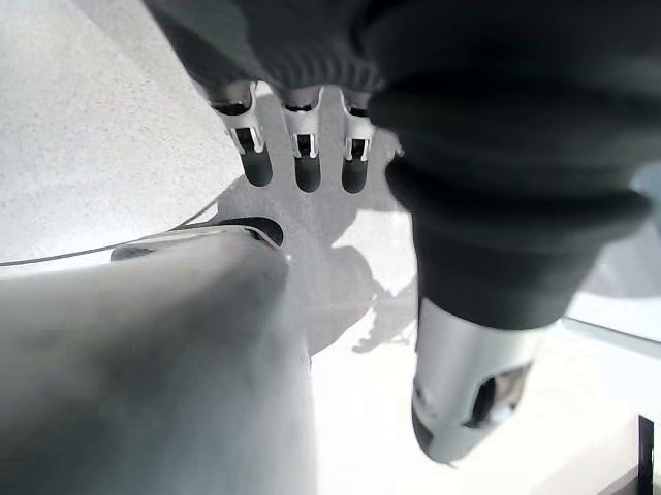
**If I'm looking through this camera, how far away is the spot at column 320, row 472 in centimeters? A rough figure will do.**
61 cm

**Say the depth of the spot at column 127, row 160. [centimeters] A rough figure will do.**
46 cm

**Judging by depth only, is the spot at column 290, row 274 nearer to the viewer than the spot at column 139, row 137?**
no

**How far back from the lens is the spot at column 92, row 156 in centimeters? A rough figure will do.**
44 cm

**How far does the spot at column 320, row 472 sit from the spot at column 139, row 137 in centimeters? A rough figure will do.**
65 cm

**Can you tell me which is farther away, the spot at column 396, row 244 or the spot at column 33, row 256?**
the spot at column 396, row 244

